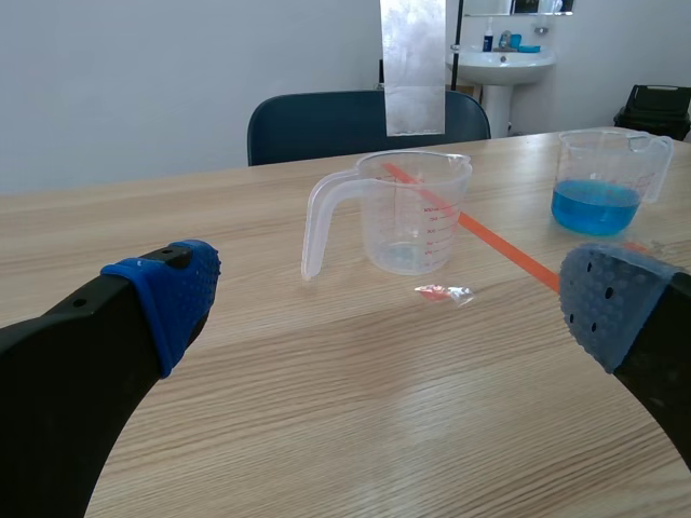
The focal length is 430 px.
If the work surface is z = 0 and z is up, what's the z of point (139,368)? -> approx. 0.133 m
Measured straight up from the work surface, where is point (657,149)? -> approx. 0.077 m
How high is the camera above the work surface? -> approx. 0.192 m
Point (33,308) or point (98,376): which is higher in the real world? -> point (98,376)
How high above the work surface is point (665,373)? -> approx. 0.134 m
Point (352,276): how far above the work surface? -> approx. 0.000 m
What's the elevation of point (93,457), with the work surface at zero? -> approx. 0.128 m
